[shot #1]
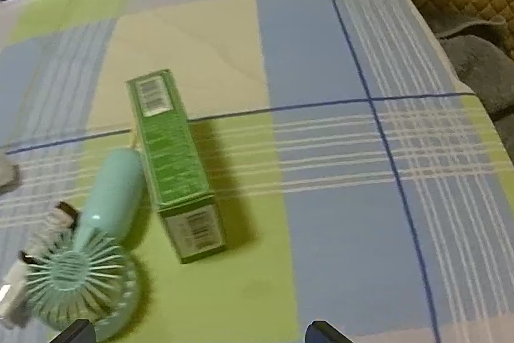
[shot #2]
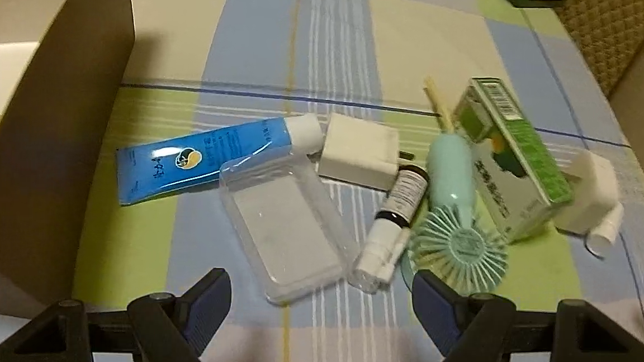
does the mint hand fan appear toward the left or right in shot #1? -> left
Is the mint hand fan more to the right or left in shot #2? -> right
